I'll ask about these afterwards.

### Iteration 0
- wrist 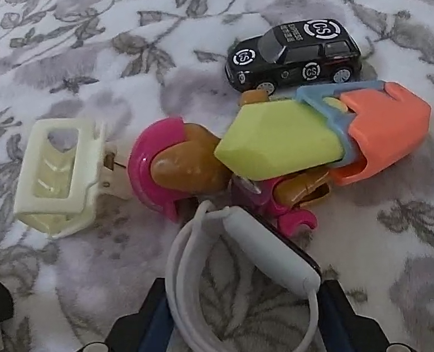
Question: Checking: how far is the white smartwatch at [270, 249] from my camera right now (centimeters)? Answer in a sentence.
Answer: That's 10.1 centimeters.

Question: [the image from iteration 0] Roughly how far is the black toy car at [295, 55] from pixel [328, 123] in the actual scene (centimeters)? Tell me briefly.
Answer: Approximately 6.6 centimeters.

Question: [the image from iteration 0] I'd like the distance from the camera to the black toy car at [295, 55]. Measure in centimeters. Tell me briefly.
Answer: Somewhere near 16.0 centimeters.


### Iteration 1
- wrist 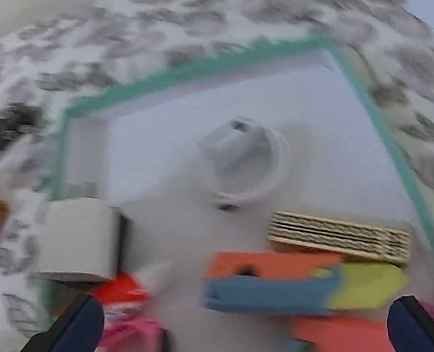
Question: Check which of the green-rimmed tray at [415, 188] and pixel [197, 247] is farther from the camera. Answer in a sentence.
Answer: Pixel [197, 247], it's more distant.

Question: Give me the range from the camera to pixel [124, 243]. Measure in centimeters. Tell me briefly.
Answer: Estimated at 21.6 centimeters.

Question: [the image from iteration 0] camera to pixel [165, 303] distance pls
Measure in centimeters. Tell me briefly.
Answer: Roughly 10.5 centimeters.

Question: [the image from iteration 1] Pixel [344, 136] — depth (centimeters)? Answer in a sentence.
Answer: I'd estimate 23.0 centimeters.

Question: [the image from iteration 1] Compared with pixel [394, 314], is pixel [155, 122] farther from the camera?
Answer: yes

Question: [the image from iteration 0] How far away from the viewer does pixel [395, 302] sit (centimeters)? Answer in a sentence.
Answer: Pixel [395, 302] sits about 11.4 centimeters away.

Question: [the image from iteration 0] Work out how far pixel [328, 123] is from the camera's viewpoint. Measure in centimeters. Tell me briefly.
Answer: Close to 11.0 centimeters.

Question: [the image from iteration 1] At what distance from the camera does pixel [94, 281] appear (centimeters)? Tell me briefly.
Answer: 17.8 centimeters from the camera.

